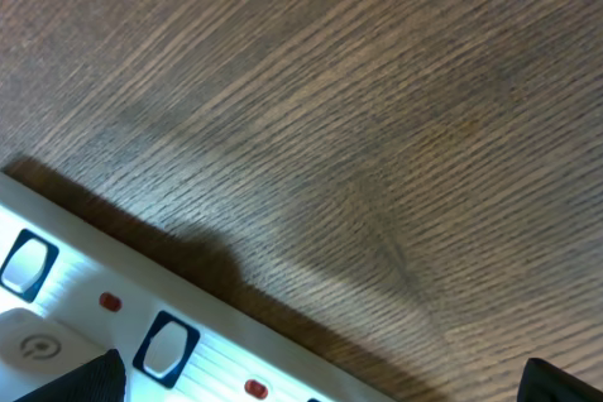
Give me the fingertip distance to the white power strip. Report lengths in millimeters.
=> 44 millimetres
